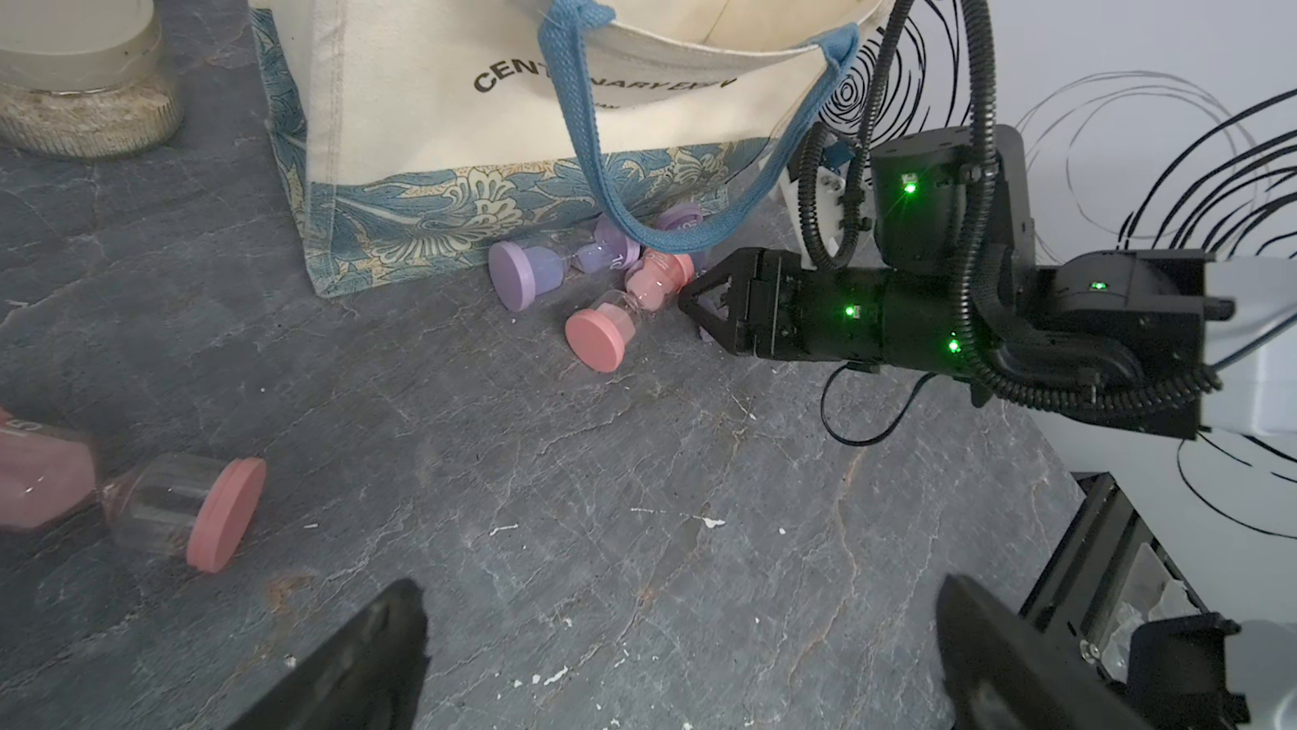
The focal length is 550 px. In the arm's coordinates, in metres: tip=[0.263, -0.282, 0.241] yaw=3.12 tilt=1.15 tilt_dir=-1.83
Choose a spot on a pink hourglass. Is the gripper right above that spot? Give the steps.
Pink hourglass: at (83, 485)
Spot straight below the gripper: (451, 664)
Error right in the image ≈ -0.159 m
Error up in the image ≈ 0.054 m
Image right, in the arm's axes = (cos(yaw), sin(yaw)) = (cos(3.12), sin(3.12)) = (-1.000, 0.022)
Image up, in the arm's axes = (-sin(yaw), cos(yaw)) = (-0.022, -1.000)
Move = error right × image right + error up × image up = -0.159 × (-1.000, 0.022) + 0.054 × (-0.022, -1.000) = (0.158, -0.057) m
Goal = tip + move = (0.263, -0.282) + (0.158, -0.057) = (0.421, -0.339) m
Distance to move = √(0.158² + (-0.057)²) = 0.168 m
Lined up (within 0.02 m)? 0.168 ≥ 0.02, so no
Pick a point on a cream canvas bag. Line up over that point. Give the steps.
Cream canvas bag: at (453, 87)
Spot straight below the gripper: (451, 664)
Error right in the image ≈ -0.070 m
Error up in the image ≈ 0.212 m
Image right, in the arm's axes = (cos(yaw), sin(yaw)) = (cos(3.12), sin(3.12)) = (-1.000, 0.022)
Image up, in the arm's axes = (-sin(yaw), cos(yaw)) = (-0.022, -1.000)
Move = error right × image right + error up × image up = -0.070 × (-1.000, 0.022) + 0.212 × (-0.022, -1.000) = (0.065, -0.214) m
Goal = tip + move = (0.263, -0.282) + (0.065, -0.214) = (0.328, -0.496) m
Distance to move = √(0.065² + (-0.214)²) = 0.224 m
Lined up before the move (within 0.02 m)? 0.224 ≥ 0.02, so no
